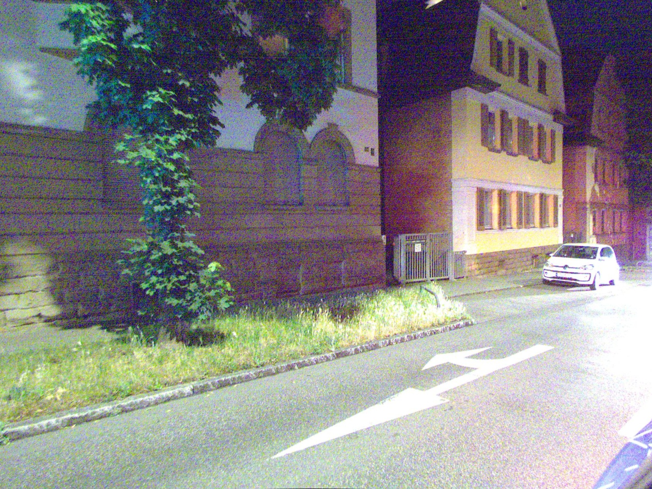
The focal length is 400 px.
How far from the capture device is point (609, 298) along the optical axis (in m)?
11.1

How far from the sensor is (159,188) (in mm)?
4597

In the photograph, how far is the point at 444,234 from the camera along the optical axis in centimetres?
1546

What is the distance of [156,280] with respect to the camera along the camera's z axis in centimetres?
477

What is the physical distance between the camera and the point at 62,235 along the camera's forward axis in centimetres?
640

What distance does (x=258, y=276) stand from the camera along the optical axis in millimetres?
8778

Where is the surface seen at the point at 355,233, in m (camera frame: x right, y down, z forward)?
(0.80, -0.29, 10.87)

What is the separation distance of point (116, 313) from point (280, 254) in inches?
141

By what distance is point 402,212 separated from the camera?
16981 millimetres

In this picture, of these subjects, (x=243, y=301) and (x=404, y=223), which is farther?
(x=404, y=223)

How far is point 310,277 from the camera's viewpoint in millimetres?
9796

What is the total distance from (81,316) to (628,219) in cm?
3392

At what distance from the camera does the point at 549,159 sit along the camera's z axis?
19.4m

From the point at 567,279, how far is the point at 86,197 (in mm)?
14094

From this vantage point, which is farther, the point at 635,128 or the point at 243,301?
the point at 635,128

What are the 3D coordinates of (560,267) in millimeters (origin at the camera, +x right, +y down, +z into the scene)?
(7944, 751, 13932)

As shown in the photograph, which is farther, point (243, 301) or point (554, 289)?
point (554, 289)

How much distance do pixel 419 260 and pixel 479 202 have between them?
4032 mm

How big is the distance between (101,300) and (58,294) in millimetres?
638

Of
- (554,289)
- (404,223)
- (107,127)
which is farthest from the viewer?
(404,223)

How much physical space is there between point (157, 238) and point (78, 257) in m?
2.75

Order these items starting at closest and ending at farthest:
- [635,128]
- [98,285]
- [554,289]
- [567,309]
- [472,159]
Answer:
[98,285]
[567,309]
[554,289]
[472,159]
[635,128]

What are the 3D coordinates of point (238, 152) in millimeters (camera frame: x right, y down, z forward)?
(-1856, -1861, 8470)
